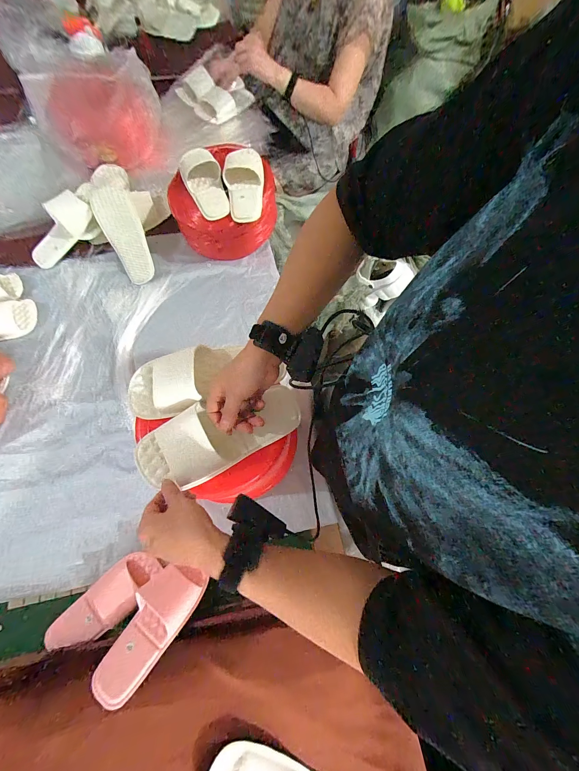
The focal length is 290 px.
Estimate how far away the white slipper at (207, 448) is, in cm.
43.5
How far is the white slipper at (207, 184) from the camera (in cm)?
78.2
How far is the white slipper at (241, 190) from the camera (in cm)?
77.0
